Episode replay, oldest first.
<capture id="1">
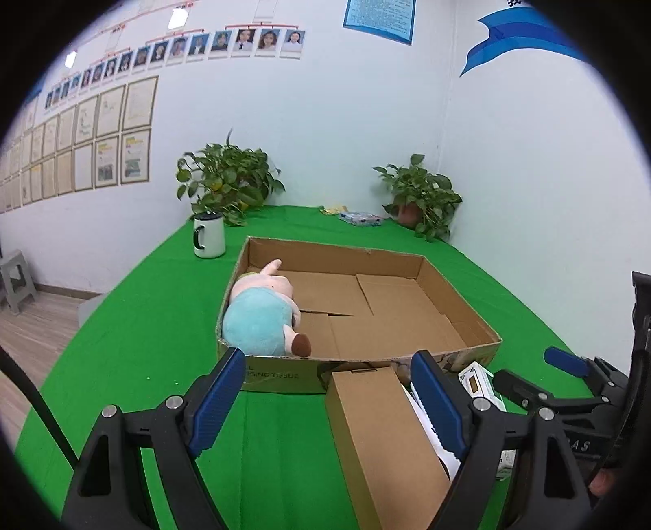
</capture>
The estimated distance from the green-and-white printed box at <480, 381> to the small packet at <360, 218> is 891 mm.
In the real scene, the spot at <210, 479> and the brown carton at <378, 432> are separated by 174 mm, point to point.
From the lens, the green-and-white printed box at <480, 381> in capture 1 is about 280 mm away.
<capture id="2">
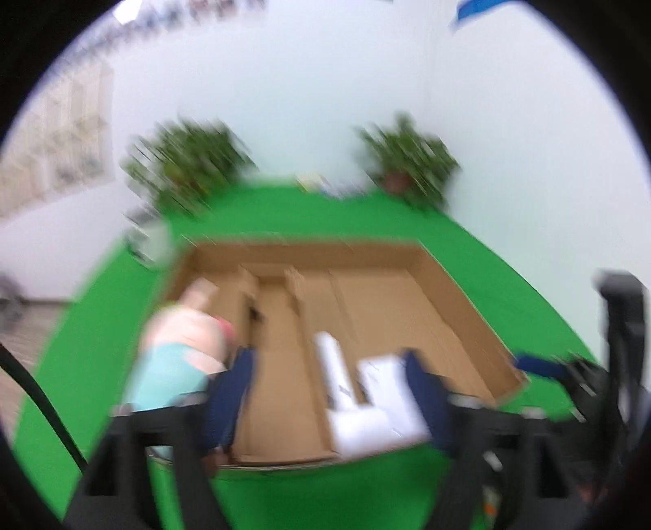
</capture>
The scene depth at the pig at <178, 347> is 187 mm.
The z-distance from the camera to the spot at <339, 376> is 250 mm.
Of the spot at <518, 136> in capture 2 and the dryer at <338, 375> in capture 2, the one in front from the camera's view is the dryer at <338, 375> in capture 2.
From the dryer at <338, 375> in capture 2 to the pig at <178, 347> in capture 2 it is 163 mm.
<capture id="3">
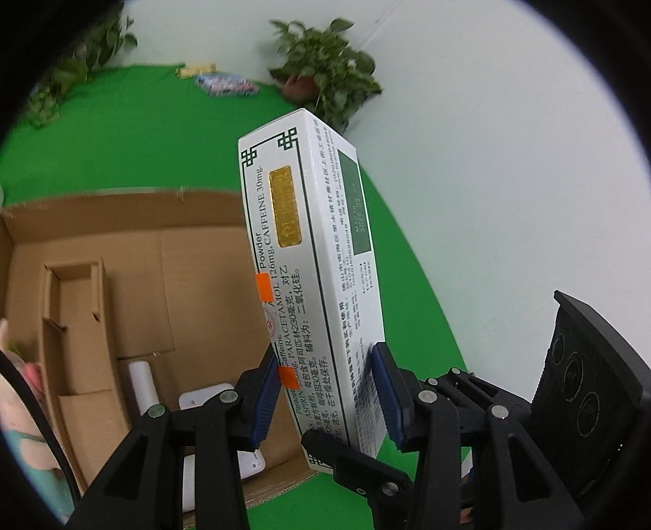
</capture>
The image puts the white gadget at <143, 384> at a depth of 180 mm.
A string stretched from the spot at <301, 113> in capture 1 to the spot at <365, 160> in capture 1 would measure 391 mm.
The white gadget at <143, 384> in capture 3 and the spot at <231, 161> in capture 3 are 426 mm apart.
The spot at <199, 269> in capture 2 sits 407 mm from the camera.
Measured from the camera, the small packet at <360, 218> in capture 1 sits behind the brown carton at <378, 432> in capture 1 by 865 mm.
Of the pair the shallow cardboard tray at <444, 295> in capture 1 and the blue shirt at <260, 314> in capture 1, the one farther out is the shallow cardboard tray.
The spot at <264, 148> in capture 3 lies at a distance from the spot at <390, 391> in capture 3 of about 105 mm.
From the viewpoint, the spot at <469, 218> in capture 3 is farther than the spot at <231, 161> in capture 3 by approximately 92 mm.
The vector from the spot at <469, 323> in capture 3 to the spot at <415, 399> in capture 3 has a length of 594 mm.
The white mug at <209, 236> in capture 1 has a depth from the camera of 555 mm.
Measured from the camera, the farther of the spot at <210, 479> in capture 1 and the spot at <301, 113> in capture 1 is the spot at <301, 113> in capture 1.
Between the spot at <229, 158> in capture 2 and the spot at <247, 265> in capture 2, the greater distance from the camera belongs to the spot at <229, 158> in capture 2.
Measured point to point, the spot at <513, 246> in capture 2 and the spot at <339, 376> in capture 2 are 708 mm apart.
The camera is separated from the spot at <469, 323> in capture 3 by 563 mm.
